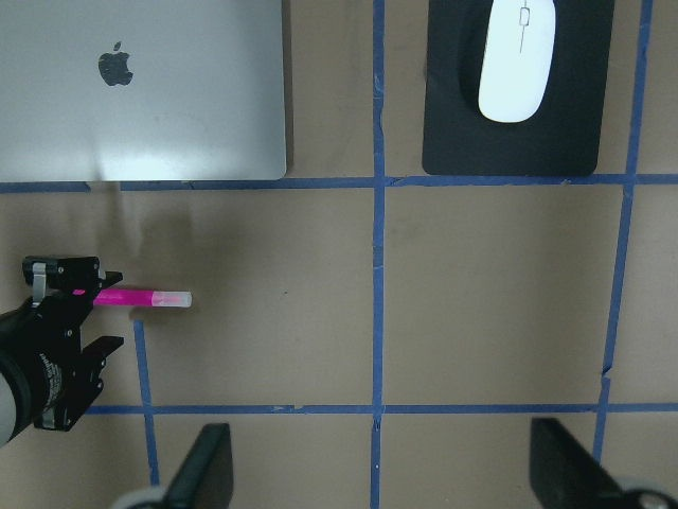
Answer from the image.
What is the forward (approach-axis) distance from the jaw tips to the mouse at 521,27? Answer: 11.4 inches
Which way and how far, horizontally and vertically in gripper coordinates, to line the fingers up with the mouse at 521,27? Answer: 5.6 inches to the right / 8.8 inches up
